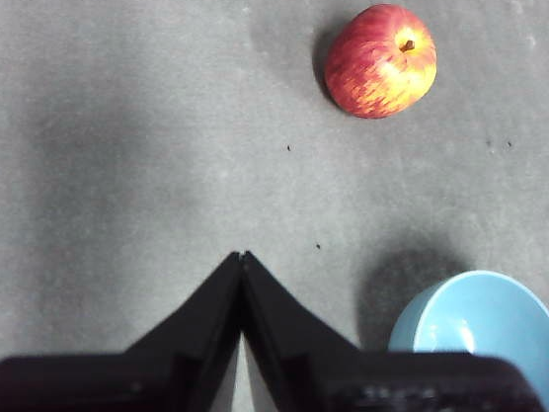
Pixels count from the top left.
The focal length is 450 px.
Question: Distance from the end of the fingers to the apple @ <381, 59>, please.
Answer: 21.9 centimeters

Question: Distance from the end of the fingers to the blue bowl @ <476, 323>, please.
Answer: 26.4 centimeters

